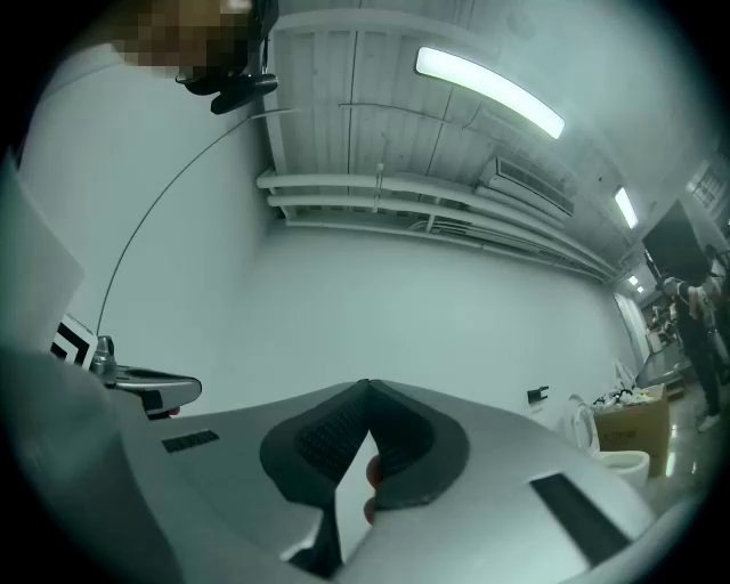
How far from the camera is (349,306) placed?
119.9cm

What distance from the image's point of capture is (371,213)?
74.43 inches

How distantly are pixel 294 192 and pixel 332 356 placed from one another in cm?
160.1

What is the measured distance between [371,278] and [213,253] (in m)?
1.127

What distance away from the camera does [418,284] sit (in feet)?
4.433

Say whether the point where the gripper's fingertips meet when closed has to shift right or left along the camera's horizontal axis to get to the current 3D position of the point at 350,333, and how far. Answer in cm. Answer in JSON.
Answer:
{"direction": "left", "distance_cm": 9.9}

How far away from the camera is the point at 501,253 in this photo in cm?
169.6

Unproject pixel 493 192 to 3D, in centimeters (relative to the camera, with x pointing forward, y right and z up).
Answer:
(122.6, 115.2, 91.8)

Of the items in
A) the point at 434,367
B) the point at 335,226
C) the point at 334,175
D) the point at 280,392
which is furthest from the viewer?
the point at 335,226

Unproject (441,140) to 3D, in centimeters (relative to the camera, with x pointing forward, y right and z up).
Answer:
(116.0, 66.7, 135.4)

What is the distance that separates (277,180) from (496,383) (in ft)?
7.381

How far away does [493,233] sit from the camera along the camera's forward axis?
158.1 cm

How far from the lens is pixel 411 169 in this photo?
1431 millimetres

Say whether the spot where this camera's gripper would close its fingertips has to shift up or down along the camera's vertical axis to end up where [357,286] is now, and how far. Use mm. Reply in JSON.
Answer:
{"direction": "up", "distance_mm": 96}

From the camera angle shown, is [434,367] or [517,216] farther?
[517,216]

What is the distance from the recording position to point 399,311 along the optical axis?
1.206m

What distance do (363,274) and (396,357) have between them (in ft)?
2.234

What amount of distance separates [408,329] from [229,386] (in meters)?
1.232

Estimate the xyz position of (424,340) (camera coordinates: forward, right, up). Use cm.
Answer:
(110.2, 39.0, -32.3)

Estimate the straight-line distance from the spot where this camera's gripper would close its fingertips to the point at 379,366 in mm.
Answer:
973

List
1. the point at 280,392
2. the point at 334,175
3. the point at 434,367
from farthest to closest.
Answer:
the point at 334,175
the point at 434,367
the point at 280,392

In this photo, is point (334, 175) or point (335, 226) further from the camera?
point (335, 226)

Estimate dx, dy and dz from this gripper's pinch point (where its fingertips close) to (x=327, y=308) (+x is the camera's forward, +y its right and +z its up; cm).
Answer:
(106.8, -26.6, -5.8)

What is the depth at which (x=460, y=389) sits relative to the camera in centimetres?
93.3

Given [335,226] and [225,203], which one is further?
[335,226]

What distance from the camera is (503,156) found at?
113.3cm

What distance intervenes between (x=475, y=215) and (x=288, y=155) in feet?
6.053
